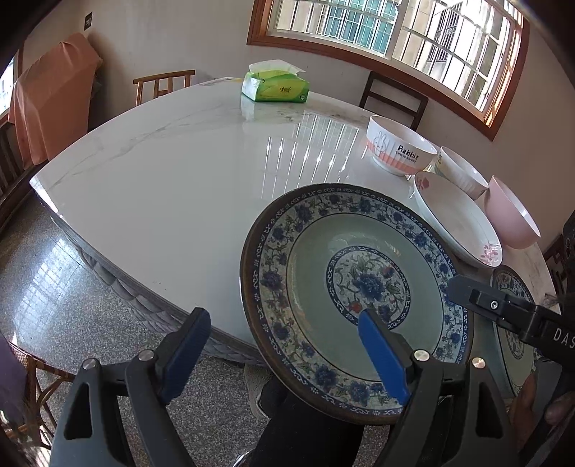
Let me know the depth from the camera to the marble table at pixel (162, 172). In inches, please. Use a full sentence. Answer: The depth of the marble table at pixel (162, 172) is 8.1 in.
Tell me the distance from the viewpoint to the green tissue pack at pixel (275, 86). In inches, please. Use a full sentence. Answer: Measured from the camera, the green tissue pack at pixel (275, 86) is 15.1 in away.
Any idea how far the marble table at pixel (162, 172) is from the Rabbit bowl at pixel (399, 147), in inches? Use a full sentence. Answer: Measured point to point, the marble table at pixel (162, 172) and the Rabbit bowl at pixel (399, 147) are 11.5 in apart.
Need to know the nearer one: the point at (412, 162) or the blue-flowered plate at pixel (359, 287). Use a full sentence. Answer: Of the point at (412, 162) and the blue-flowered plate at pixel (359, 287), the lower depth value goes to the blue-flowered plate at pixel (359, 287).
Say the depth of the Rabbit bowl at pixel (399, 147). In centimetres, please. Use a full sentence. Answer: The z-distance from the camera to the Rabbit bowl at pixel (399, 147) is 23.8 cm.
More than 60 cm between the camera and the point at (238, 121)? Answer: No
